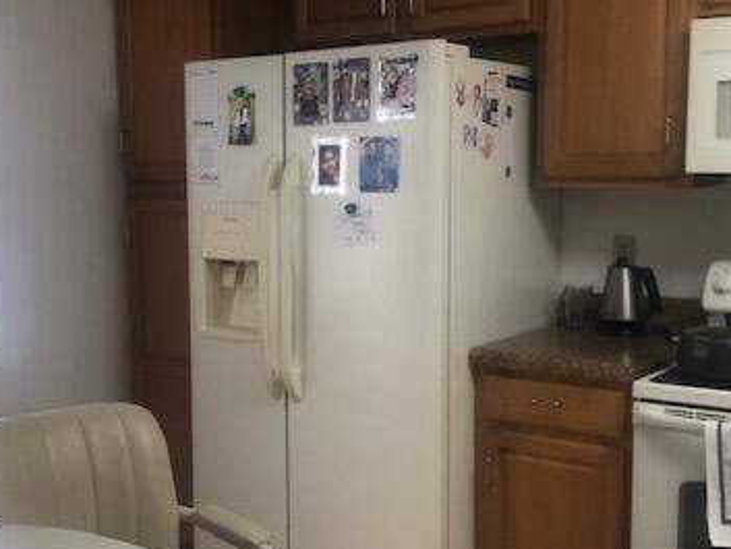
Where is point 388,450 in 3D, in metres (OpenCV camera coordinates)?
(0.06, 0.48, 2.90)

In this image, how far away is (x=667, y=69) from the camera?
2910 mm

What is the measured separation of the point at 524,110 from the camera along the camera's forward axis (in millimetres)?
3163

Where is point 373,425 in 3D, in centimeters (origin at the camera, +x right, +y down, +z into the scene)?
(2, 42, 292)

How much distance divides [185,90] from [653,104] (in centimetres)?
141

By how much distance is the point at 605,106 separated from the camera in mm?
3002

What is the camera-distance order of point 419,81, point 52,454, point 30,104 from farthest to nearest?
point 30,104 > point 419,81 > point 52,454

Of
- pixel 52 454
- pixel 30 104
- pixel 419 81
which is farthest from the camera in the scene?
pixel 30 104

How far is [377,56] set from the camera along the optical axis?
2818 mm

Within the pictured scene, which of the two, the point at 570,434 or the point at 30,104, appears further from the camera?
the point at 30,104

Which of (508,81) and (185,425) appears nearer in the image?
(508,81)

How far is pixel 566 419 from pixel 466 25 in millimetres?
1229

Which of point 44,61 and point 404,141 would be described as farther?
point 44,61

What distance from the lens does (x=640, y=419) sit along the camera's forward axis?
2.65m

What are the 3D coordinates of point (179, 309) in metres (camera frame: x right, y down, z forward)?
(-0.64, 0.12, 3.58)

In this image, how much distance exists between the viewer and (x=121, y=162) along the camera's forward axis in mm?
3694

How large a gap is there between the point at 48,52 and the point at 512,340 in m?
1.78

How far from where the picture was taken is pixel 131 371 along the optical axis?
12.5 feet

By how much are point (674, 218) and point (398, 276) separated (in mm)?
977

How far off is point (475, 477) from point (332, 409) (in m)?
0.45

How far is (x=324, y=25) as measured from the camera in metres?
3.56

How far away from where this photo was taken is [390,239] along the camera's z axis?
9.29 ft

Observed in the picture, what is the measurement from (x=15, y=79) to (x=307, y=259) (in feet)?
3.90
